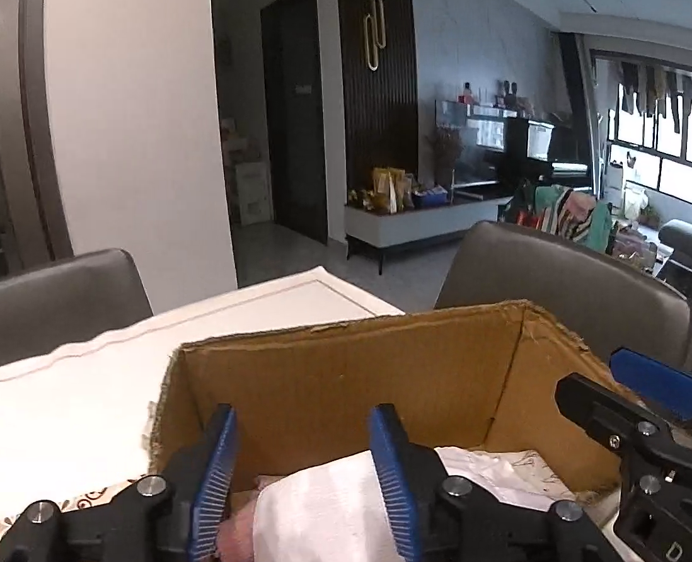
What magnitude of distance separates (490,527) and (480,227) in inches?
20.56

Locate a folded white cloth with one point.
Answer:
(321, 524)

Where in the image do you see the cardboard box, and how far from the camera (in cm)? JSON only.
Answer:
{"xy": [346, 379], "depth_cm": 23.3}

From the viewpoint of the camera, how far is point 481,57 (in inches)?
114.86

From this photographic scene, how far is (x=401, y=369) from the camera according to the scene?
241 mm

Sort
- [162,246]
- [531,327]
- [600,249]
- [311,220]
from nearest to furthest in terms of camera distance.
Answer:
[531,327] → [600,249] → [162,246] → [311,220]

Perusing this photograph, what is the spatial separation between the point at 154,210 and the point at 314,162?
1866 millimetres

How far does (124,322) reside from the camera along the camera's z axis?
20.30 inches

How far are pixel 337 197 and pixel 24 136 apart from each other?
2084 millimetres

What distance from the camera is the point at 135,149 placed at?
1.097 meters

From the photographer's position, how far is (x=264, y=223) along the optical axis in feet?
11.932

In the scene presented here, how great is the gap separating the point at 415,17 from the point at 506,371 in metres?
3.021

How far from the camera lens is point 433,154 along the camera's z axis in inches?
112.03

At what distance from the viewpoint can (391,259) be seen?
9.049 feet

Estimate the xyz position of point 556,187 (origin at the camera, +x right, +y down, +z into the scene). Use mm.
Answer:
(725, -331, 1167)

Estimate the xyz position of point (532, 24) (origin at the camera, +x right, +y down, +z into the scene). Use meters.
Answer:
(2.102, -2.813, 3.187)

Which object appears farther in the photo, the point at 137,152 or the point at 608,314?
the point at 137,152

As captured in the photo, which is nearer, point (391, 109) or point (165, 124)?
point (165, 124)

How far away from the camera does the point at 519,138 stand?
3.294m
